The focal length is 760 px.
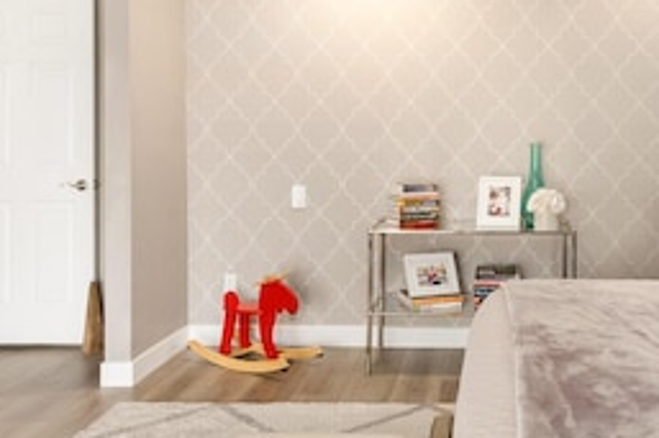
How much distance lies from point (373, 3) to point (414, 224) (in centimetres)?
121

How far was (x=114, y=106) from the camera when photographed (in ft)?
12.4

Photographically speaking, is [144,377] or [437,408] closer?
[437,408]

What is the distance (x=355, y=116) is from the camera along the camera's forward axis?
4.14 meters

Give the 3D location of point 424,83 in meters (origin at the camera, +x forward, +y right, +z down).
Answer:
(4.04, 0.52, -0.74)

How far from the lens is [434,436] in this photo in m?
1.82

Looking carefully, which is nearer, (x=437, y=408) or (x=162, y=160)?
(x=437, y=408)

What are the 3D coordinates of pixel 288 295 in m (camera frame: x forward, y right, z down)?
(4.11, -0.19, 0.38)

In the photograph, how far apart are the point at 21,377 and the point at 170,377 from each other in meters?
0.74

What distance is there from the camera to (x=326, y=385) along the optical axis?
3728 mm

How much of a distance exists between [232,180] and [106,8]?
1.13 metres

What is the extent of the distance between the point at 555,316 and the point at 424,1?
2574 mm

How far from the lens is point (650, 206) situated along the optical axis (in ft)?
12.8

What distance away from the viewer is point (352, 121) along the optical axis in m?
4.14

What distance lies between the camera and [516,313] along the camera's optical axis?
6.22 feet

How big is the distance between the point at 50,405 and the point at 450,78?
7.99 feet

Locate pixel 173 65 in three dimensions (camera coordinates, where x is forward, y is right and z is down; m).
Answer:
(4.16, -0.81, -0.83)

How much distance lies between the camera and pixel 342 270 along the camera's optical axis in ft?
14.0

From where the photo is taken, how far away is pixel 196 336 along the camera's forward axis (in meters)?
4.48

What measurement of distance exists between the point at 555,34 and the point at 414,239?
1.36m
